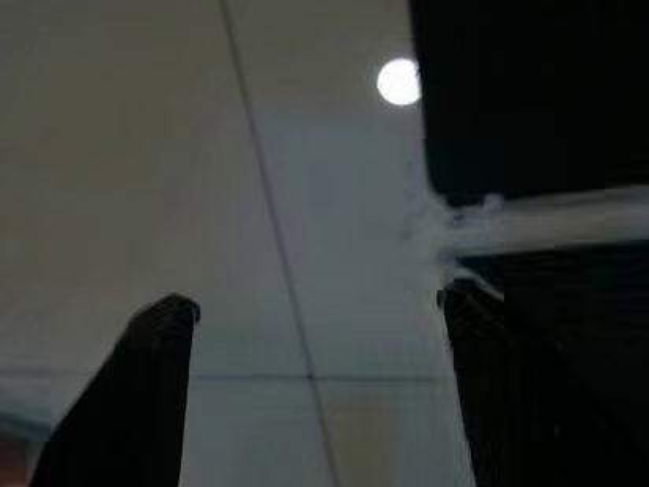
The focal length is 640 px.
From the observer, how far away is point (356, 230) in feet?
2.298

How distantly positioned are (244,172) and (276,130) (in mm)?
64

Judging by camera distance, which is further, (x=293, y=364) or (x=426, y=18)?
(x=293, y=364)

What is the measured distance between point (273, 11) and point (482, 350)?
1.938 ft

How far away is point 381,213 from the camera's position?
683 mm

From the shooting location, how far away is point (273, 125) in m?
0.675

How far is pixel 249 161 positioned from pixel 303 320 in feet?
0.670

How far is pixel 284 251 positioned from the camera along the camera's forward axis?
2.419 feet

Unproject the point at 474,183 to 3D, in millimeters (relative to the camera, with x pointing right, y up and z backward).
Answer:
(142, 58, -627)

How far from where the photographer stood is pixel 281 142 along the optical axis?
680 mm

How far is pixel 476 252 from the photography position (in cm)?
65.8

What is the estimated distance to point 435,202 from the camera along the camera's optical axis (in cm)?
65.6

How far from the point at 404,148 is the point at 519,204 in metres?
0.120

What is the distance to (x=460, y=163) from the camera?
2.052ft

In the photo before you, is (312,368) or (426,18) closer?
(426,18)

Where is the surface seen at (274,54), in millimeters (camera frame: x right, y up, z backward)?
(-51, 193, -644)

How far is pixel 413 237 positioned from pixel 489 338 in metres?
0.592

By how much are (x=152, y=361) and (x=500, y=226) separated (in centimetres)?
58.7

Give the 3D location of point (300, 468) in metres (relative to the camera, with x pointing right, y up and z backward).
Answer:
(-0.035, -0.303, -0.882)

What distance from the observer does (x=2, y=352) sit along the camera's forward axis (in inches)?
35.64
